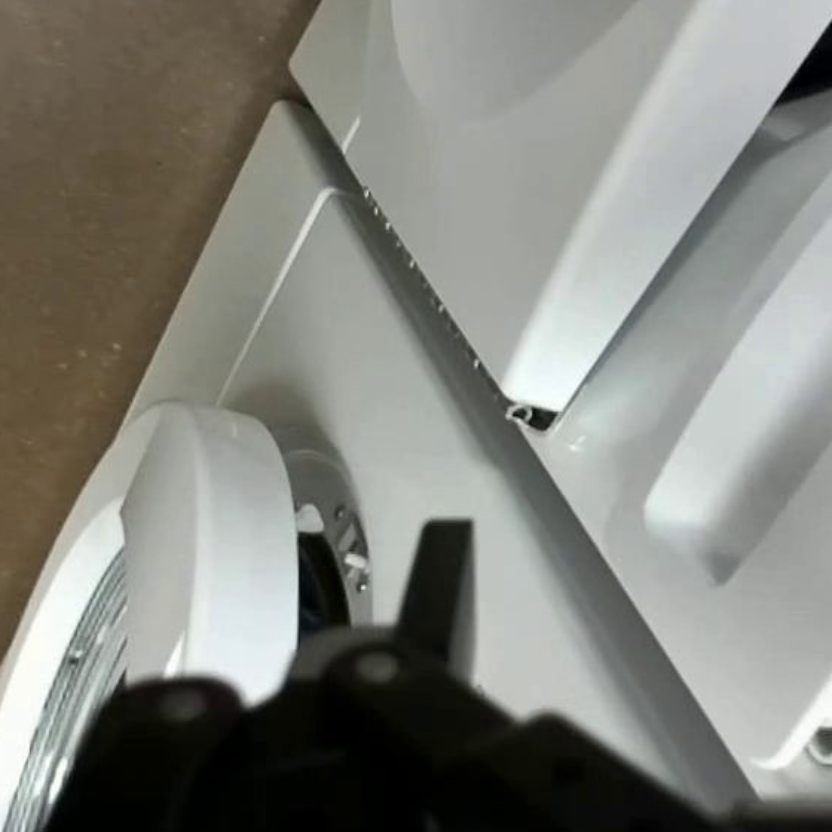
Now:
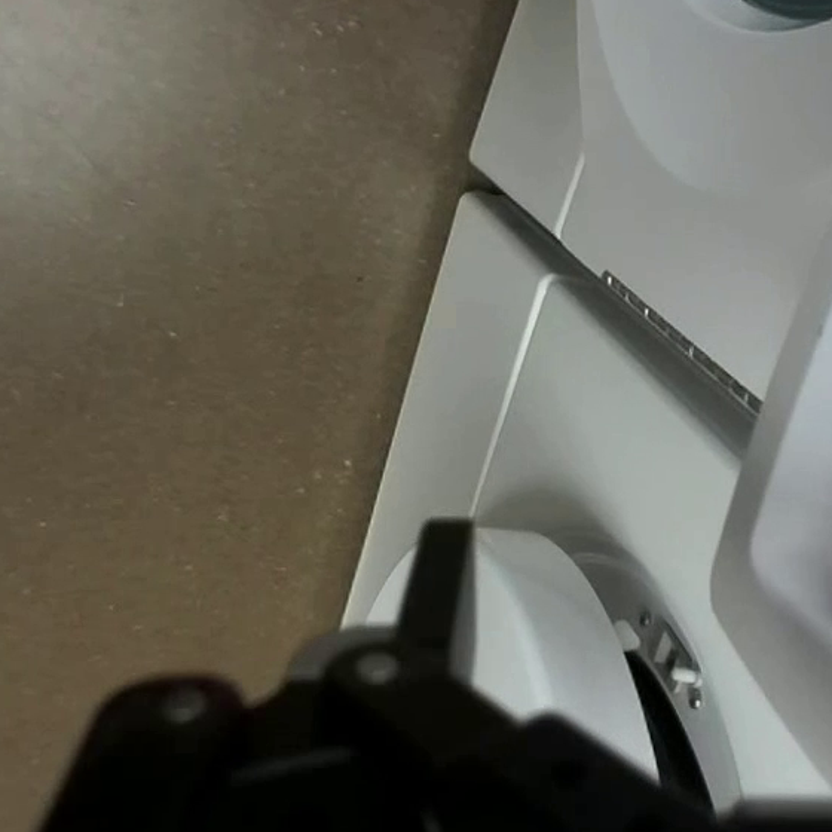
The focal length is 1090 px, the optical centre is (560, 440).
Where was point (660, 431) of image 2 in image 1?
[385, 343]
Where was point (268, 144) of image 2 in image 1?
[81, 7]
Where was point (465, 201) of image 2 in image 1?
[277, 108]
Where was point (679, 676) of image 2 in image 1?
[352, 561]
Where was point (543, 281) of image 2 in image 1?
[322, 193]
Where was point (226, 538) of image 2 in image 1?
out of view
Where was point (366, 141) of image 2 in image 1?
[186, 28]
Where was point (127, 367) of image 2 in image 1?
out of view
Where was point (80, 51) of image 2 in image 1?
out of view
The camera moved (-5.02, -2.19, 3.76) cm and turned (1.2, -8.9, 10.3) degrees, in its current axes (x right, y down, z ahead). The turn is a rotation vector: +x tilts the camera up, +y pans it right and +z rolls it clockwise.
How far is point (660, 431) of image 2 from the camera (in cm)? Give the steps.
Same point in image 1: (385, 343)
Lens distortion: small
With the camera's turn undone = (385, 343) rotated by (-1.2, 8.9, -10.3) degrees = (543, 384)
Parallax in x = 543 − 660 = -117 px
Pixels from centre = 543 − 560 = -17 px
Depth = (focal length × move right − pixels from centre × move ahead) / parallax = (1090 × (-5.02) − (-17) × 3.76) / (-117) = (-5471.8 − (-63.92)) / (-117) = -5407.88 / (-117) = 46.2 cm
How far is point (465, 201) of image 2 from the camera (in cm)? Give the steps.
Same point in image 1: (277, 108)
Lens distortion: small
With the camera's turn undone = (277, 108) rotated by (-1.2, 8.9, -10.3) degrees = (402, 181)
Parallax in x = 402 − 465 = -63 px
Pixels from centre = 402 − 560 = -158 px
Depth = (focal length × move right − pixels from centre × move ahead) / parallax = (1090 × (-5.02) − (-158) × 3.76) / (-63) = (-5471.8 − (-594.08)) / (-63) = -4877.72 / (-63) = 77.4 cm
